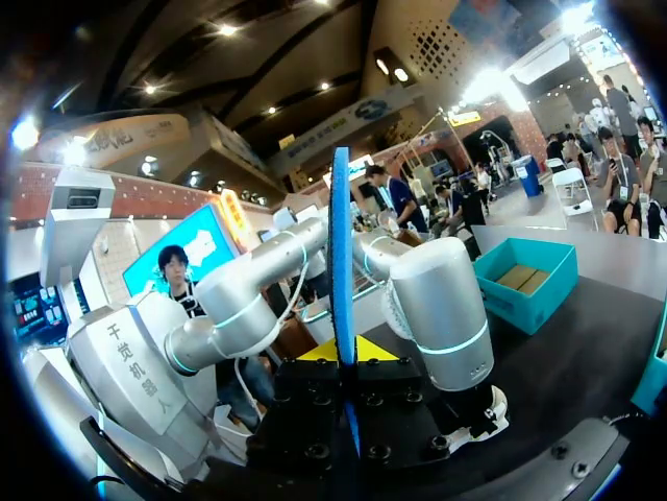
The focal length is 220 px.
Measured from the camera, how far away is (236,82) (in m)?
3.50

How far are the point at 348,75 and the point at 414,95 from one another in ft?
6.70

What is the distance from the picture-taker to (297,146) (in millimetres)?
6375

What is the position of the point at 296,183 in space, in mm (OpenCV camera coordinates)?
(-1724, -2421, 6824)

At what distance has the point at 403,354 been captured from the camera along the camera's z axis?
0.73m

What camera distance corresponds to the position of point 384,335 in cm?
91.5

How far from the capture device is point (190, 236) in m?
1.24

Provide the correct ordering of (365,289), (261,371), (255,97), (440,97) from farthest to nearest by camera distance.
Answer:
1. (440,97)
2. (255,97)
3. (365,289)
4. (261,371)

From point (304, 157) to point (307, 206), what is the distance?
1.64 meters

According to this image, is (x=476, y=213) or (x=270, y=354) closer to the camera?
(x=270, y=354)

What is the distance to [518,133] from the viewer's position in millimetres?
3898

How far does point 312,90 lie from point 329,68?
86.9 cm

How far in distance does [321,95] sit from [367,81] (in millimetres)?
1628

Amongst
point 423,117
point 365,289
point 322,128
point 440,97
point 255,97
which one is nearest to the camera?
point 365,289

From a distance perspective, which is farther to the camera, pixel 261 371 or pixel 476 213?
pixel 476 213

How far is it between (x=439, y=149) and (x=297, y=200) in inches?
184.85

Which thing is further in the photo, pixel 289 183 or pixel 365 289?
pixel 289 183

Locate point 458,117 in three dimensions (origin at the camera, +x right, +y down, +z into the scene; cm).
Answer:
(307.1, -390.7, 469.6)

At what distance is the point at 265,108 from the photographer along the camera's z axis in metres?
4.79

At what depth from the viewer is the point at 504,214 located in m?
3.41

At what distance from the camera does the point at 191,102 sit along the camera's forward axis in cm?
320.6

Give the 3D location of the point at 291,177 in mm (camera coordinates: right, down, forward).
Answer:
(-1914, -2619, 6817)

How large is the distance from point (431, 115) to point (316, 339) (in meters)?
6.63
